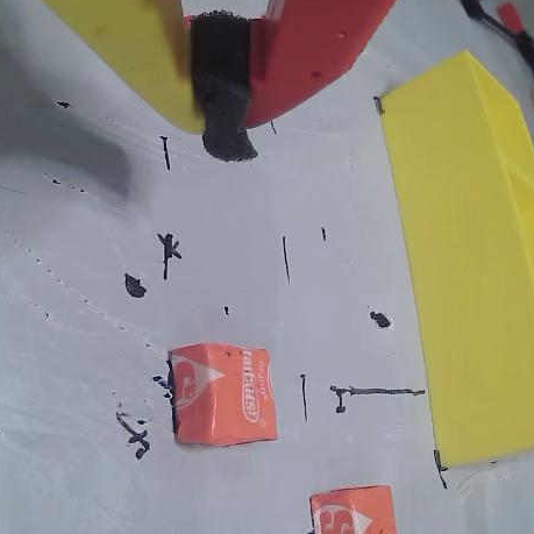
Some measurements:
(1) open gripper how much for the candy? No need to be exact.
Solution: Looks like 5 centimetres.
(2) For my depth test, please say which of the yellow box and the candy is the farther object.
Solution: The yellow box lies farther out.
